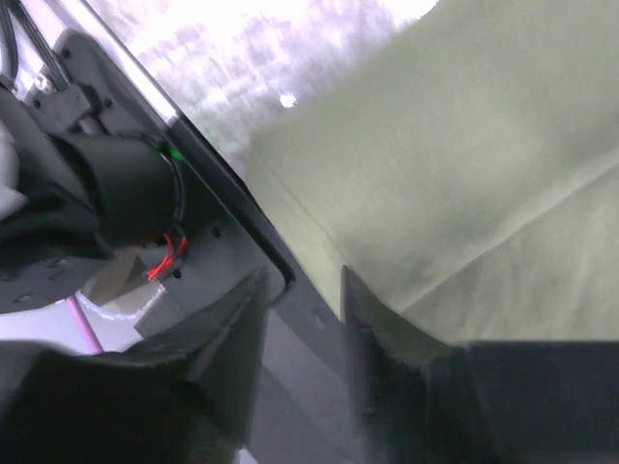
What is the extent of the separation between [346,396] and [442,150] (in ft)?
0.473

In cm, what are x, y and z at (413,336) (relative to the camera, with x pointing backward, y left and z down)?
(-8.1, -2.0, 2.3)

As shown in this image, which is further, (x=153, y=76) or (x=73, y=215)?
(x=153, y=76)

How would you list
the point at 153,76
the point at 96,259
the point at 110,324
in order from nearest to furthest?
the point at 96,259, the point at 153,76, the point at 110,324

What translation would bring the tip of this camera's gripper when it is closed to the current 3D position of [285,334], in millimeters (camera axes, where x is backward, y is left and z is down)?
(-73, 13, 43)

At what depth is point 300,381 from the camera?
0.735 ft

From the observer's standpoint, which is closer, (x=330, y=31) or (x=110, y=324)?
(x=330, y=31)

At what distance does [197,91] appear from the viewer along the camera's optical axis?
8.36 inches

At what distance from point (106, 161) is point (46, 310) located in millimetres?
195

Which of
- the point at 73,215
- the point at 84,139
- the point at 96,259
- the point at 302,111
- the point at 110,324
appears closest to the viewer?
the point at 73,215

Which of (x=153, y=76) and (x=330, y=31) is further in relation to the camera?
(x=153, y=76)

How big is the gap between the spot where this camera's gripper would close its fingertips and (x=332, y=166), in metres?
0.072

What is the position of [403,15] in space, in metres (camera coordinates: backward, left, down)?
(-0.173, -0.040, -0.098)

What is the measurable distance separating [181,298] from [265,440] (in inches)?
4.16

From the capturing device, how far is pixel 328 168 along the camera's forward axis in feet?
0.650

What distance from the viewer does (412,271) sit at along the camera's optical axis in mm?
198

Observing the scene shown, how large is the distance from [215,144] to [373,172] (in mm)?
92

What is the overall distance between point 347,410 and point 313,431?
0.095ft

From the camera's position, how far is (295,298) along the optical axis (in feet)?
0.713

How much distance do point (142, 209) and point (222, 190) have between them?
0.046 m

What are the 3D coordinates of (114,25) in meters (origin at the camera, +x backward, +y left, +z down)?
(-0.221, 0.119, -0.120)

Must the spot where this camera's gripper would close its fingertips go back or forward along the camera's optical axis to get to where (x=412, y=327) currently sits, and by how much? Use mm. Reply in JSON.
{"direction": "back", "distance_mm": 61}

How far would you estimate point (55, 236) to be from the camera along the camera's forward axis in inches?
4.92

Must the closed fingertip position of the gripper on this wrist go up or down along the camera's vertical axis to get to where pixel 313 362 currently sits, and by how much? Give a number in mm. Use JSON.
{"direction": "down", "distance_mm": 58}

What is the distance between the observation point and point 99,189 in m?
0.161

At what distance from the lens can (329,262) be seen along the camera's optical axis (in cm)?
20.8

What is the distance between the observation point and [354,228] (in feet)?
0.657
